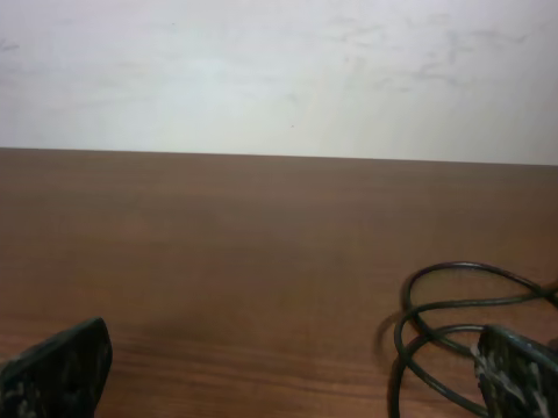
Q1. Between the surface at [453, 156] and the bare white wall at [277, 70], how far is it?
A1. 0.308 m

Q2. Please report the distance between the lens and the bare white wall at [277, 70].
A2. 0.566 m

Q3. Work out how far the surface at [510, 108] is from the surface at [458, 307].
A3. 0.365 m

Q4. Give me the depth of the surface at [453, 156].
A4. 0.587 m

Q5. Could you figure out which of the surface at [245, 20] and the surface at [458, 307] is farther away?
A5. the surface at [245, 20]

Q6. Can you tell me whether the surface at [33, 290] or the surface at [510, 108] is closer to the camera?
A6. the surface at [33, 290]

